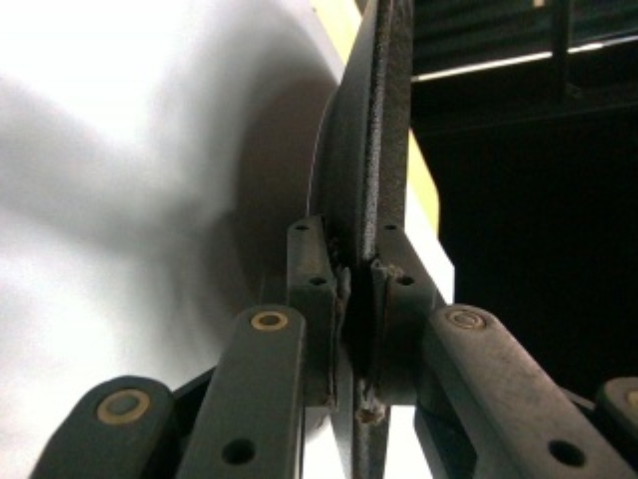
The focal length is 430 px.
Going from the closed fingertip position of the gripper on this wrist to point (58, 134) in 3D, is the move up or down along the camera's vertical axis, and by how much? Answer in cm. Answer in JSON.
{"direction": "up", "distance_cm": 2.6}

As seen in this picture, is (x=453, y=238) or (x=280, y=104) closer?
(x=280, y=104)

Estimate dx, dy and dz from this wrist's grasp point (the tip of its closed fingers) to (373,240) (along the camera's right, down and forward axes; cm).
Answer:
(0.6, -0.2, -1.8)

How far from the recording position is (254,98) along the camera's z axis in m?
0.165

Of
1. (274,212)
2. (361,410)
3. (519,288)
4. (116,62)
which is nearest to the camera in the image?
(361,410)

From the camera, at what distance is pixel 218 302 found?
0.144m

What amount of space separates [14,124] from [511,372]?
0.102 m

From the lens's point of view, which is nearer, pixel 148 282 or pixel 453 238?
pixel 148 282

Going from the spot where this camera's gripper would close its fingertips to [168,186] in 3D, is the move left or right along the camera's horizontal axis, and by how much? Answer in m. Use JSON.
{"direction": "left", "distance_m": 0.049}

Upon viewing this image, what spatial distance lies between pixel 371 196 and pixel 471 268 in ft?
3.823

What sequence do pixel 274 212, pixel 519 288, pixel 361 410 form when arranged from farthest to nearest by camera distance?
pixel 519 288 > pixel 274 212 > pixel 361 410

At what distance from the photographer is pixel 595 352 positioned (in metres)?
1.025

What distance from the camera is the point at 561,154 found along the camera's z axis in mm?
1181

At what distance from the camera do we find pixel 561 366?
1.042 metres

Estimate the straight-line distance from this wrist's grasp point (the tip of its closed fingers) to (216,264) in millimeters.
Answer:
51

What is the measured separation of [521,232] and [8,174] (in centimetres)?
124.1

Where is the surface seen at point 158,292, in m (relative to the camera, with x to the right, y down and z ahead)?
(-0.045, 0.015, 0.120)

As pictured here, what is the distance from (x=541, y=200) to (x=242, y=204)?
1.195 m

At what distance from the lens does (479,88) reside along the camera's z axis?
4.273ft

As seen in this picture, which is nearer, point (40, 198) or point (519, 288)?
point (40, 198)

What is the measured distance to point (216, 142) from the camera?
144 mm

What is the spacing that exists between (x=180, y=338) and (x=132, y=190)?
0.150 feet

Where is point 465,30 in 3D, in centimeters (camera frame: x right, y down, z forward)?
(53.5, -76.4, 160.1)

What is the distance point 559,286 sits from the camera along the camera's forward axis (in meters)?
1.102

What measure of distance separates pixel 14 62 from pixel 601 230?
1268 millimetres

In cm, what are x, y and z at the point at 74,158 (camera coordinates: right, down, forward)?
(-5.7, -1.9, 9.8)

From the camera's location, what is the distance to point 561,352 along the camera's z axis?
1.052m
